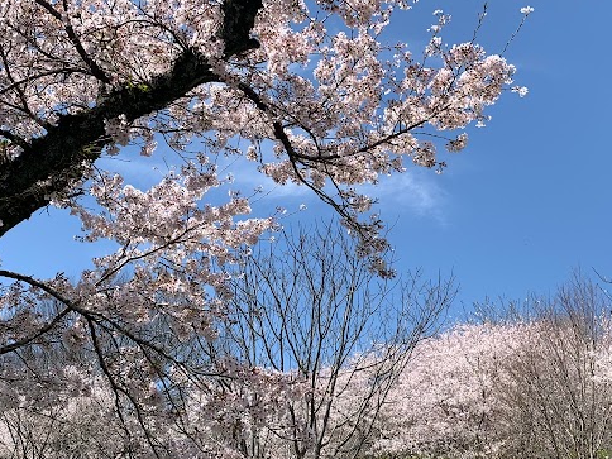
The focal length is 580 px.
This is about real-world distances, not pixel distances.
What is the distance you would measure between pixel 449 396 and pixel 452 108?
12766mm

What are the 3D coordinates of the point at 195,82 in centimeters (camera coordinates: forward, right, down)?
(409, -76, -103)

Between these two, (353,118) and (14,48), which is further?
(353,118)

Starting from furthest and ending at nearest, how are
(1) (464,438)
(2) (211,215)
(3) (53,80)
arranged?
1. (1) (464,438)
2. (2) (211,215)
3. (3) (53,80)

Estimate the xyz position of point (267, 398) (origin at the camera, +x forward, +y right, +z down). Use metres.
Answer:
(5.21, -0.32, 1.45)

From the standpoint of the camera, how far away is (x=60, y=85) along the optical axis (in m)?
5.19

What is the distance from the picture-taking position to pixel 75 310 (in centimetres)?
454

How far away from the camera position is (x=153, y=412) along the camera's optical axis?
5050mm

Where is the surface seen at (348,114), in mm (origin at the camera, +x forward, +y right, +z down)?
(5673, 422, -1136)

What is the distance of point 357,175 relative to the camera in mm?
5824

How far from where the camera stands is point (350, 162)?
5.57 m

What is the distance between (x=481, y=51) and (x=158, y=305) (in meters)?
3.70

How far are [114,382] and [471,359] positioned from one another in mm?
12961

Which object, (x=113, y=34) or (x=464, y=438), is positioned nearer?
(x=113, y=34)

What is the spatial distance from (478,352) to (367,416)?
5925mm

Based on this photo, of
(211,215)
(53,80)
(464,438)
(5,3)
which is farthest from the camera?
(464,438)

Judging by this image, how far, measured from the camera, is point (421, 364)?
72.1 ft

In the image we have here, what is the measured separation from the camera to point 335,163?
17.7 ft

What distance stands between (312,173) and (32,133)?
247 centimetres

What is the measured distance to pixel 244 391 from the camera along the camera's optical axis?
16.9 feet

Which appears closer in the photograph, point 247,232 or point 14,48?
point 14,48

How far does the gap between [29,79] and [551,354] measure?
9130mm

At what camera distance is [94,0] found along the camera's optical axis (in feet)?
15.2
